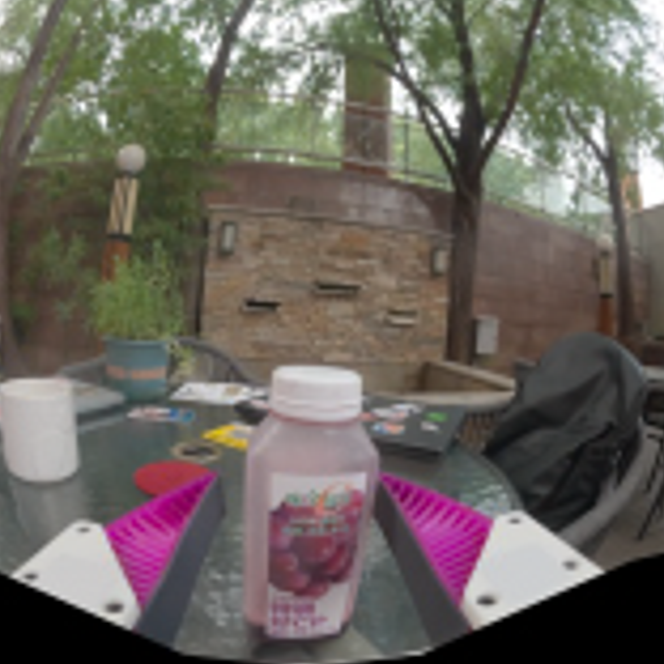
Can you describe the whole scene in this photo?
A gripper with magenta ribbed fingers reaches over a glass patio table, with a bottle of pinkish drink between its fingers. A white cup, a potted plant and some flat items sit on the table, and a chair with something black draped over it is on the right. Behind the table are trees and a wall with a stone-faced panel.
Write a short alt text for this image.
A two-fingered gripper around a bottle of pinkish drink at an outdoor patio table.
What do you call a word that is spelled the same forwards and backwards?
A palindrome
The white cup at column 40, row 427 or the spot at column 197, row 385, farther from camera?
the spot at column 197, row 385
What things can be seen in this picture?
In view are a drink bottle, a white cup, a potted plant, a red disc, a dark item with stickers, a glass table, chairs, trees, a globe lamp, a stone wall and a gripper.
